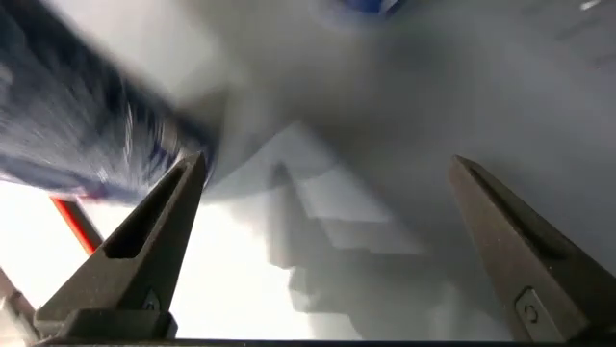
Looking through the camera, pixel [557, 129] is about 216 mm away.
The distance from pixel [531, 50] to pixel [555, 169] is 92 mm.
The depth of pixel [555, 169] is 209 mm.
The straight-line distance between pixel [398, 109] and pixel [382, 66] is 36 mm.
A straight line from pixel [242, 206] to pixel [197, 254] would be 41 mm long.
